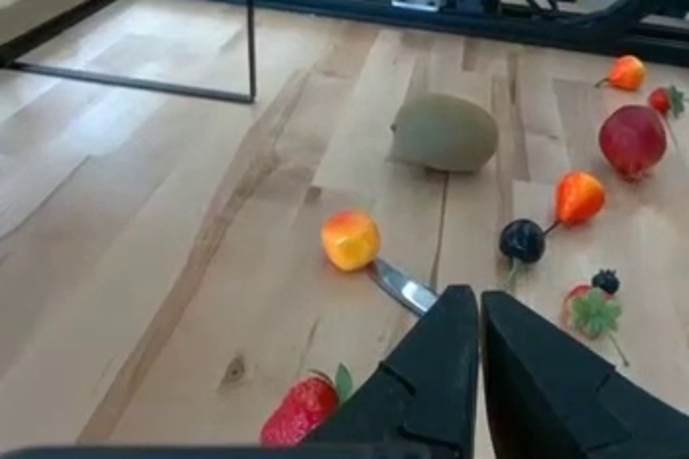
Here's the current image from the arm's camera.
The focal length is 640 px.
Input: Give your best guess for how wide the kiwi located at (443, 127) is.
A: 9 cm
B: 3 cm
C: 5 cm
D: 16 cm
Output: C
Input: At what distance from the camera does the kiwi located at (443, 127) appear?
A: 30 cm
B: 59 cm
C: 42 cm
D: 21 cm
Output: C
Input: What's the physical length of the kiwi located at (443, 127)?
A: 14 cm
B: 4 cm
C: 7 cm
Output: C
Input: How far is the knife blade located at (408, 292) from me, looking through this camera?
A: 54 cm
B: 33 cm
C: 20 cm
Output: B
